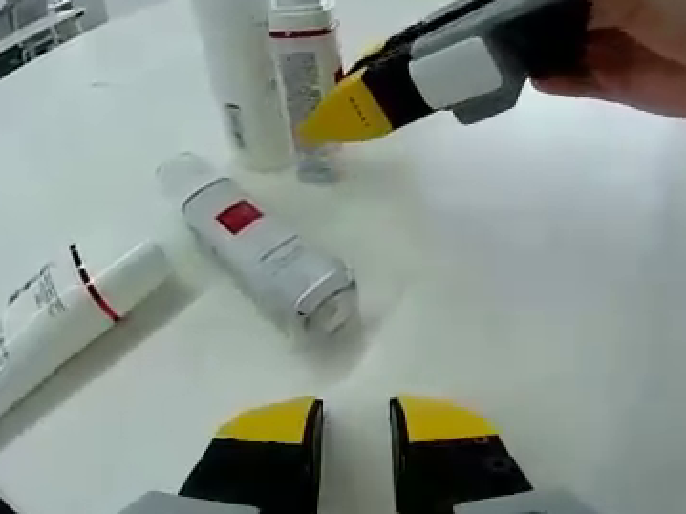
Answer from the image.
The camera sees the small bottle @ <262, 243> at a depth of 14.2 centimeters.
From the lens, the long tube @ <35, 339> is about 12.3 centimeters away.
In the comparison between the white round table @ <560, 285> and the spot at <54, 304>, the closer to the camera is the spot at <54, 304>.
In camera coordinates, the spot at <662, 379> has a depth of 11.5 centimeters.
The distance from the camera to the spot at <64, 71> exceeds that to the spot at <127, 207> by 27.6 centimeters.
